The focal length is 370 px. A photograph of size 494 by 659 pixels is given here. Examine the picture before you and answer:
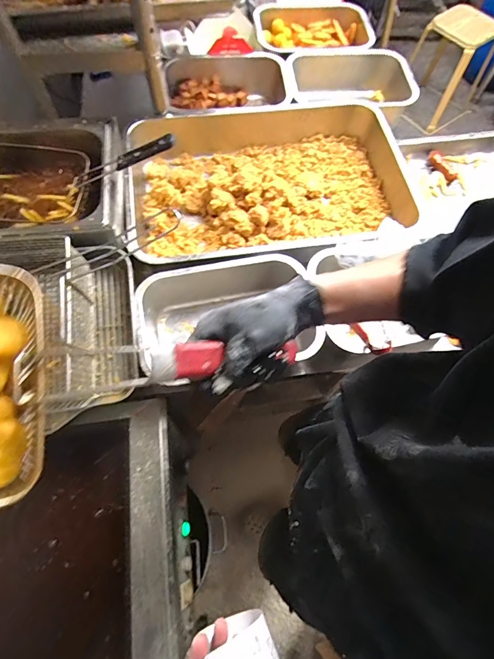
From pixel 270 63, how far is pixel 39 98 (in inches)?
22.07

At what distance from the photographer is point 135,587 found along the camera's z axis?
542 mm

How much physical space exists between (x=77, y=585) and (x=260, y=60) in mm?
1212

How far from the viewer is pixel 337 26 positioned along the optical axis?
1120 millimetres

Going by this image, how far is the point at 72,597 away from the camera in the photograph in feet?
2.01

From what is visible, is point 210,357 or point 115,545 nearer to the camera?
point 210,357

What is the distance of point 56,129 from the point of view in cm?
74.2

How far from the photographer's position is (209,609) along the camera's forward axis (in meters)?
1.18

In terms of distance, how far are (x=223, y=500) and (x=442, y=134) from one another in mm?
2378

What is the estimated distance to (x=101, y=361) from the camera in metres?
0.66

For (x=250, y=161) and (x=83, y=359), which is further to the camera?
(x=250, y=161)

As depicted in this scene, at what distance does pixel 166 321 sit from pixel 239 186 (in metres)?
0.34

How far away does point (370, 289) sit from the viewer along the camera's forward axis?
374mm

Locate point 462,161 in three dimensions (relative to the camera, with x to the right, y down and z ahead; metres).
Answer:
(0.590, -0.459, 1.015)

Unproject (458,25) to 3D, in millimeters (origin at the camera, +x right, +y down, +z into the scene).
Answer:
(1069, -1541, 1874)

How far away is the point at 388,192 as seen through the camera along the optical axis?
0.86 m

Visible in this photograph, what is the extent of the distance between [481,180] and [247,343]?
3.398 feet

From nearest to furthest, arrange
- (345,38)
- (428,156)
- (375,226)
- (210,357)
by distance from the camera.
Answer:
1. (210,357)
2. (375,226)
3. (428,156)
4. (345,38)

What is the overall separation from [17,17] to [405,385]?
0.98 m

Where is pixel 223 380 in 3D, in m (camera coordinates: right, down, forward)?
(-0.021, 0.045, 0.325)

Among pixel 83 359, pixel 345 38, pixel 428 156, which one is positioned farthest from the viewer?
pixel 345 38

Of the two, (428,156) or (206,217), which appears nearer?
(206,217)

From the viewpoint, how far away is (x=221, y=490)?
135.3 centimetres
